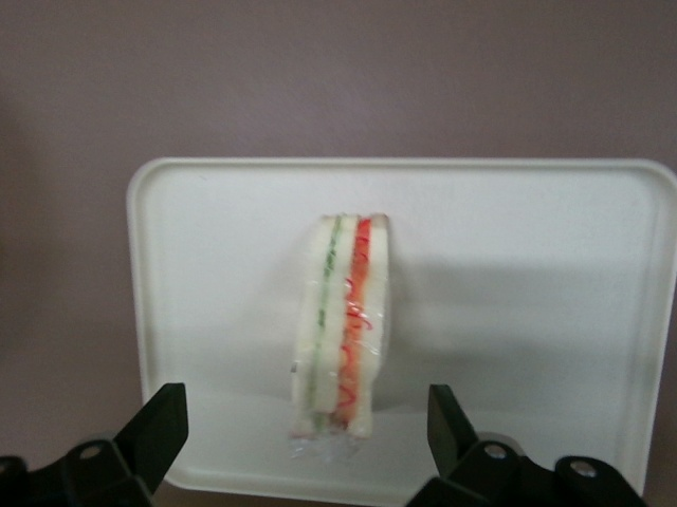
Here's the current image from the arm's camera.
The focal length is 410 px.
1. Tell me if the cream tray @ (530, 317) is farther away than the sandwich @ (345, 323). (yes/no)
yes
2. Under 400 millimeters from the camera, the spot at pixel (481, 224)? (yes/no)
yes
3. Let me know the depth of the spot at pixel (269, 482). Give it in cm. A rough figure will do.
Estimated at 33 centimeters.
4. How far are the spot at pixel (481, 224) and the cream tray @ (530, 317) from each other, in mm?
75 millimeters or so.
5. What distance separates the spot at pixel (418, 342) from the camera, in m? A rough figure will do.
0.30 meters.
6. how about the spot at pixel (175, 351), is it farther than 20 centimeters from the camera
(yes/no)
yes
